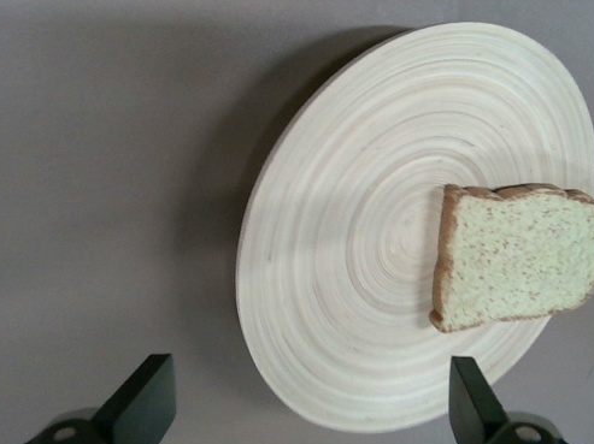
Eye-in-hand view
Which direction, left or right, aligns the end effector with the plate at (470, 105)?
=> Right.
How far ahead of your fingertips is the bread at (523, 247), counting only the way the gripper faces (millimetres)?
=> Approx. 207 millimetres.
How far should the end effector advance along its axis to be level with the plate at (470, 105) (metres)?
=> Approx. 0.171 metres.
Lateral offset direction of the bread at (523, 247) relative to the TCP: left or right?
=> Right.
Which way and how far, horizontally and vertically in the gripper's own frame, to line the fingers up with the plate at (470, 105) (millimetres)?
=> 100 millimetres to the right / 119 millimetres up.
